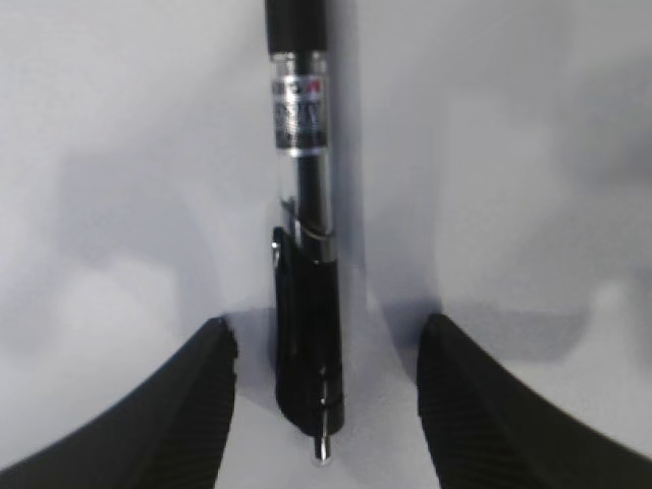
side-to-side offset of the black pen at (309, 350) from fingertips
[centimeters]
left: 0.3
